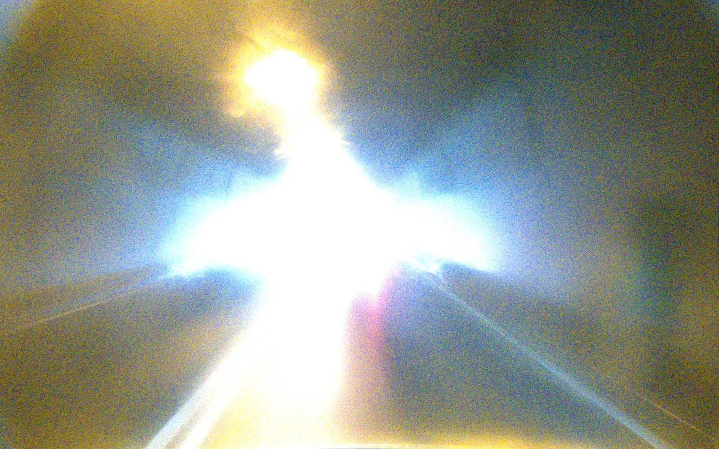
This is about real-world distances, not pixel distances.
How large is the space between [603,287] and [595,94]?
9.57 ft

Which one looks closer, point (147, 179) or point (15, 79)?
point (15, 79)

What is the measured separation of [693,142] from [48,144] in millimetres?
11713

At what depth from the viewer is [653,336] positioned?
7.44 m

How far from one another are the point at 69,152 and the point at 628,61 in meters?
11.8

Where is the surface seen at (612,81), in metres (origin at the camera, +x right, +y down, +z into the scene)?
(3.63, -1.95, 8.88)

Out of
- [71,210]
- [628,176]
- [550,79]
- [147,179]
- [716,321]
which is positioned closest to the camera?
[716,321]

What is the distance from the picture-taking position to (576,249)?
1041cm

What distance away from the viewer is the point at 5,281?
10971mm

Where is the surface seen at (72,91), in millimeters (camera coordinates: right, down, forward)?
(-6339, -2670, 13079)

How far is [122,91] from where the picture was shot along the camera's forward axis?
1536 centimetres

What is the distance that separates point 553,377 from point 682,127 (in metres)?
3.31

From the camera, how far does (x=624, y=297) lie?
28.2 feet

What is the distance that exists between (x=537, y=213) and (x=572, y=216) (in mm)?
1811

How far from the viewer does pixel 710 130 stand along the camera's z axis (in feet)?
22.3

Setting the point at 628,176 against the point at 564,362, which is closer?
the point at 564,362

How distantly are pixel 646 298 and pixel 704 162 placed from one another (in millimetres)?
2236

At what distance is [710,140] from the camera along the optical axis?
6.74m

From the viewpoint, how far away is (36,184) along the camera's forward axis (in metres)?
12.3

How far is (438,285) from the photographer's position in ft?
50.0

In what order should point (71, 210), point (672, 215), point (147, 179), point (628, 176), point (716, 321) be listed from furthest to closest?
point (147, 179) > point (71, 210) > point (628, 176) > point (672, 215) > point (716, 321)

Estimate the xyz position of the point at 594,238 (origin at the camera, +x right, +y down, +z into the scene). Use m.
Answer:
(3.75, 0.28, 9.89)
